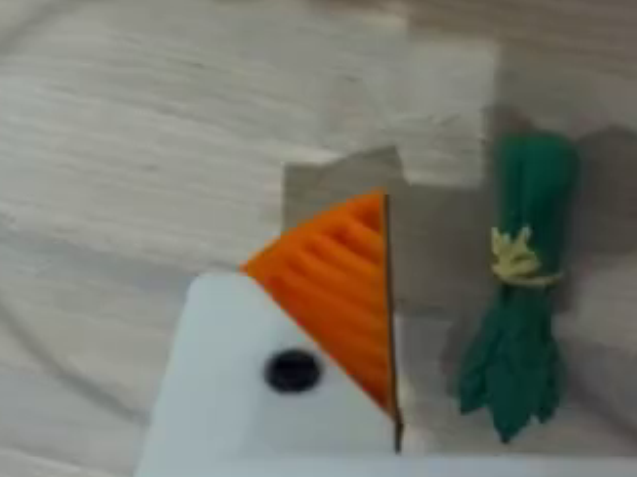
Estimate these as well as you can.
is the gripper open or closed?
can't tell from this view
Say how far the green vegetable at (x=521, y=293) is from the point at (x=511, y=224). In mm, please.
Around 23 mm
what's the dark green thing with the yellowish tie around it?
looks like a bundle of leafy greens, maybe a toy one
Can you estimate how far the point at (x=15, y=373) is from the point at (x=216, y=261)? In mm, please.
Around 89 mm
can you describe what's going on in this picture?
a wrist or gripper camera is looking down at a pale, wood-grained surface. a dark green leafy-looking bundle tied with a yellowish band lies on the right. a white part with a black round spot and a ridged orange wedge come in from the bottom, probably part of the gripper.
